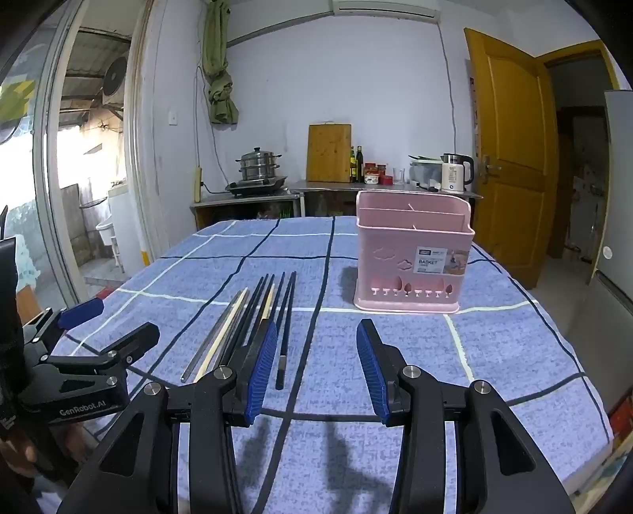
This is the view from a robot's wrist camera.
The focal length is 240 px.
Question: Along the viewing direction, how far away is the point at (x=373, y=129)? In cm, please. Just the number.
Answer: 151.6

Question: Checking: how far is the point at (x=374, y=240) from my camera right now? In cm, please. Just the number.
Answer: 27.0

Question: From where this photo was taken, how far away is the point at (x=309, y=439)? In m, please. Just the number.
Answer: 0.151

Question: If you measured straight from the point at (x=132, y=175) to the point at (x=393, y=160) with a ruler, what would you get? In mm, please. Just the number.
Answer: 1733

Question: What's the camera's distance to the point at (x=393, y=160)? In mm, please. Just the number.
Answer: 1581

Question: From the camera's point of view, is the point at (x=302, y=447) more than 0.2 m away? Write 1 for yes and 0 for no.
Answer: 0

